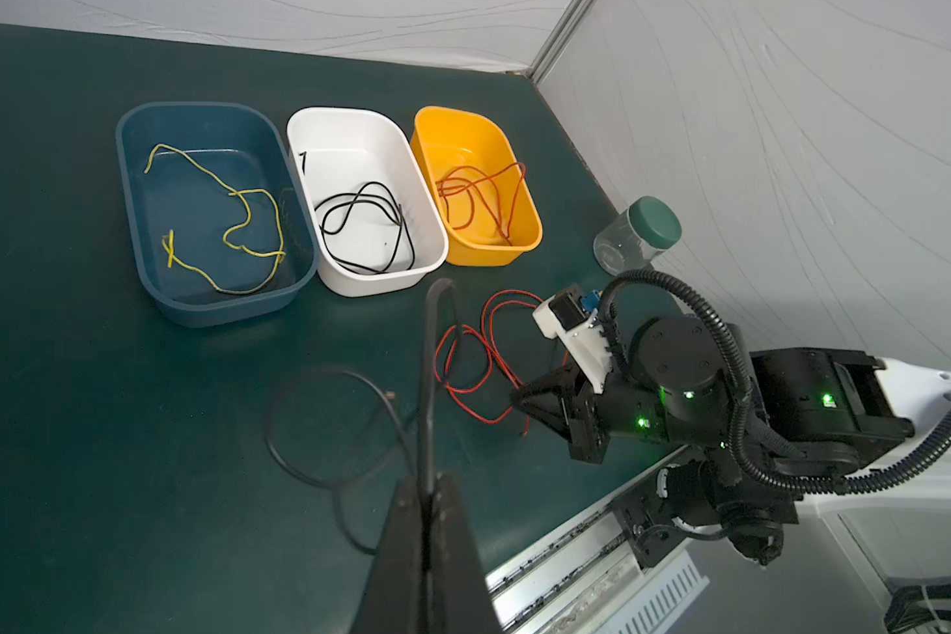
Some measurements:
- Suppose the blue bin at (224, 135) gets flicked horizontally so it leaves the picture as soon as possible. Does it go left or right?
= left
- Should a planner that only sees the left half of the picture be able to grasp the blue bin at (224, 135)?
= yes
